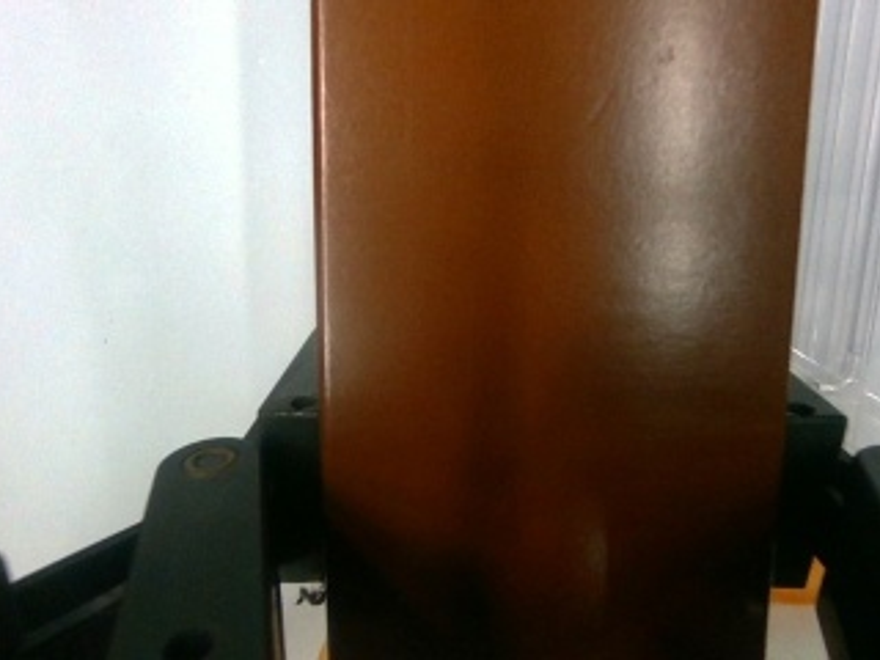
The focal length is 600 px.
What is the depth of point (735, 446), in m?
0.070
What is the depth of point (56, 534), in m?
0.230
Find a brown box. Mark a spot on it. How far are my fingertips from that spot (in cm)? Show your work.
Where the fingertips would meet: at (507, 375), depth ~ 11.2 cm
Brown box: at (559, 317), depth ~ 6.7 cm
Ahead = object depth - fingertip depth = 6.7 - 11.2 = -4.5 cm
Right of the fingertips ~ 0.2 cm
Down from the fingertips ~ -1.0 cm
Distance = sqrt(ahead**2 + right**2 + down**2) = sqrt((-4.5)**2 + 0.2**2 + (-1.0)**2) = 4.6 cm
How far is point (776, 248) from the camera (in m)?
0.065
